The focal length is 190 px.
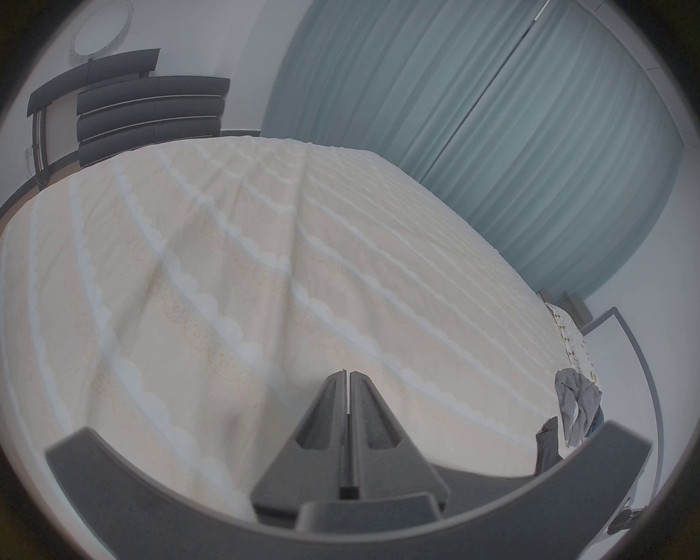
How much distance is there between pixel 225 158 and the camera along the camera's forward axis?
10.37 inches

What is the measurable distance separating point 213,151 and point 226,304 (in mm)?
328

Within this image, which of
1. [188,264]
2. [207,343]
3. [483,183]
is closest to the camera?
[207,343]

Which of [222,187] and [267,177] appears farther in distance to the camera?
[267,177]

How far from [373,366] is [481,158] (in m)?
1.398

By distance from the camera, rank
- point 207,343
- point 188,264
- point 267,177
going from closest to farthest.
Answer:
point 207,343 → point 188,264 → point 267,177

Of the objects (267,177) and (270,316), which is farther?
(267,177)

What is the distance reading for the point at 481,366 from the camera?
0.740 feet

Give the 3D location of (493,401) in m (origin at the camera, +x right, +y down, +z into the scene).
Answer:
(0.198, 0.168, 0.191)

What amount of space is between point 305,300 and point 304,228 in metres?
0.109

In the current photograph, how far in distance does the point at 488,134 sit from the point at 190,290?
1.511 m

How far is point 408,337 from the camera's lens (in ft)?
0.652

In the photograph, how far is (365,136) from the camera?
3.887 ft

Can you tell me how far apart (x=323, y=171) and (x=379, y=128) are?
1118mm

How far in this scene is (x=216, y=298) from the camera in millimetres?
132

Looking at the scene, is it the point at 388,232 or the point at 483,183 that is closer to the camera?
the point at 388,232

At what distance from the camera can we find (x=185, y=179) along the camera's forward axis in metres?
0.191

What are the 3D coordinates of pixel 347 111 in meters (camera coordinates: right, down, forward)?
(-0.012, -1.281, 1.141)

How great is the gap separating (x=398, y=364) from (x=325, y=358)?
0.244ft

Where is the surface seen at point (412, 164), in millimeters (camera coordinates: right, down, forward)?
(437, -794, 1138)

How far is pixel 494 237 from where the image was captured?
1119 mm

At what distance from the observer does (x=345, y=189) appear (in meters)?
0.384

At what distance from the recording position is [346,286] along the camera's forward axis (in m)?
0.204
